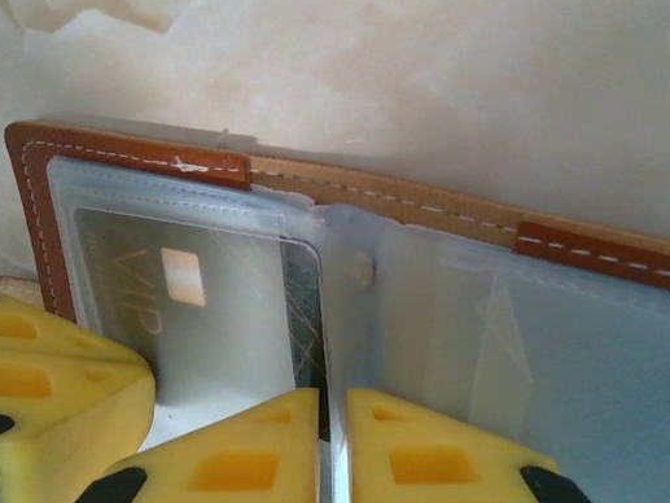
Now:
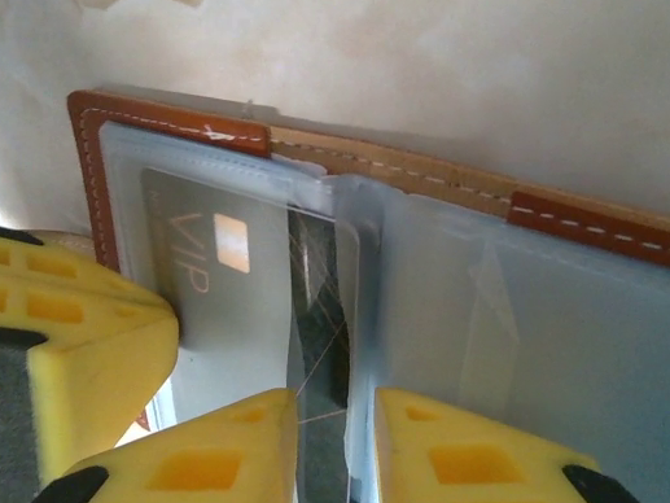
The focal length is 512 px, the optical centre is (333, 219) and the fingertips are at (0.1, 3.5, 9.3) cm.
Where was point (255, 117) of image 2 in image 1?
[232, 146]
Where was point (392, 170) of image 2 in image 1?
[385, 199]
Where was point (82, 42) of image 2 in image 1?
[23, 67]
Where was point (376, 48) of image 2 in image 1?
[368, 82]
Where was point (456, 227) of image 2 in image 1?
[458, 258]
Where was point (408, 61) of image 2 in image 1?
[403, 96]
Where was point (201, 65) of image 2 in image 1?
[168, 94]
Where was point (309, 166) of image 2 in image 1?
[294, 197]
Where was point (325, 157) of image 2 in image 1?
[312, 187]
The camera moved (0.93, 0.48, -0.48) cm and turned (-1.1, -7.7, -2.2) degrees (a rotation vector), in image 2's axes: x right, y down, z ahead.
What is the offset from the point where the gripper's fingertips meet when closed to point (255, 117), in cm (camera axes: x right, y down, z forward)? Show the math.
In image 1: (232, 146)
Lens distortion: small
With the camera's turn undone = (232, 146) rotated by (1.1, 7.7, 2.2) degrees = (305, 135)
Parallax in x = 305 - 255 = 50 px
Pixels from centre = 305 - 333 = -28 px
Depth = (focal length * move right - pixels from centre * move ahead) / parallax = (512 * 0.93 - (-28) * (-0.48)) / 50 = (476.16 - 13.44) / 50 = 462.72 / 50 = 9.3 cm
Right of the camera = (x - centre x) * depth / focal length = (255 - 333) * 9.3 / 512 = -1.4 cm
Down from the camera = (y - centre y) * depth / focal length = (117 - 219) * 9.3 / 512 = -1.9 cm
Offset = (right, down, depth) - fingertips = (-1.4, -1.9, 9.3) - (0.1, 3.5, 9.3) = (-1.5, -5.4, 0.0) cm
Between the fingers? no
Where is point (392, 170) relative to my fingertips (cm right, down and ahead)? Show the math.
In image 1: (385, 199)
Lens distortion: small
With the camera's turn undone = (385, 199) rotated by (1.1, 7.7, 2.2) degrees = (457, 192)
Parallax in x = 457 - 392 = 65 px
Pixels from centre = 457 - 333 = 124 px
Depth = (focal length * move right - pixels from centre * move ahead) / parallax = (512 * 0.93 - 124 * (-0.48)) / 65 = (476.16 - (-59.52)) / 65 = 535.68 / 65 = 8.2 cm
Right of the camera = (x - centre x) * depth / focal length = (392 - 333) * 8.2 / 512 = 0.9 cm
Down from the camera = (y - centre y) * depth / focal length = (170 - 219) * 8.2 / 512 = -0.8 cm
Offset = (right, down, depth) - fingertips = (0.9, -0.8, 8.2) - (0.1, 3.5, 9.3) = (0.8, -4.3, -1.1) cm
Between the fingers? no
